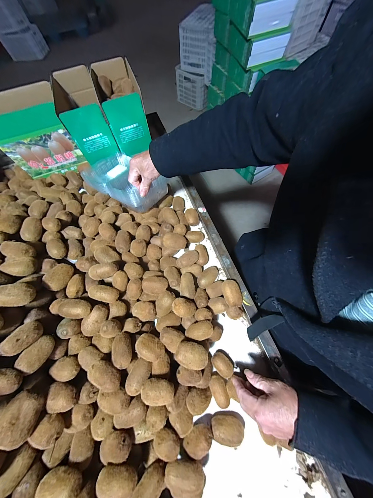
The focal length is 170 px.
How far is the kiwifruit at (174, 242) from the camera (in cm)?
51.6
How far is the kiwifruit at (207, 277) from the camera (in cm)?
50.3
